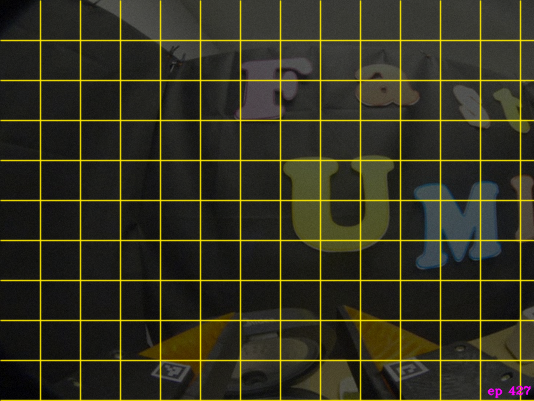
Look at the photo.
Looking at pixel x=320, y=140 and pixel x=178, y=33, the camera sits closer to pixel x=320, y=140.
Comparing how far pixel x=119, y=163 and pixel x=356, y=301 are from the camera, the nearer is pixel x=356, y=301.
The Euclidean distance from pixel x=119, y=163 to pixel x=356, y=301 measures 94.3 centimetres.
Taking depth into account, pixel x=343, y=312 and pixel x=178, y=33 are 257.8 centimetres apart.
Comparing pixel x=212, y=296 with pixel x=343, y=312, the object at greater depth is pixel x=212, y=296.
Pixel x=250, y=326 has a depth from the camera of 22.9 centimetres.
